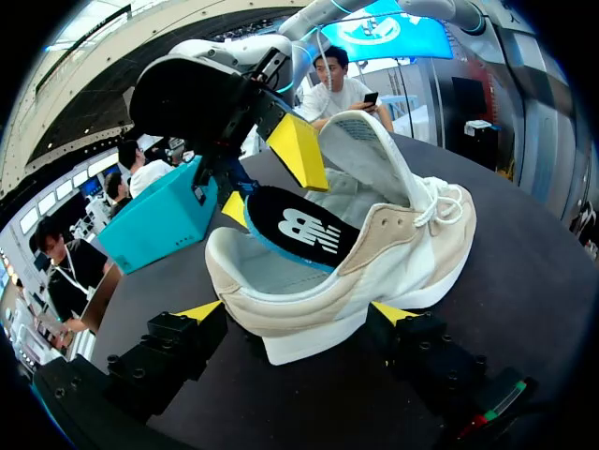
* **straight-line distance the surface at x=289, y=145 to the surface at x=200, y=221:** 36.6 cm
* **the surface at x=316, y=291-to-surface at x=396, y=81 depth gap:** 237.2 cm
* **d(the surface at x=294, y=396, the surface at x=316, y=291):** 10.8 cm
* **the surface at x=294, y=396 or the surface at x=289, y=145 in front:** The surface at x=289, y=145
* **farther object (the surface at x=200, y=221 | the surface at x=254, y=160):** The surface at x=254, y=160
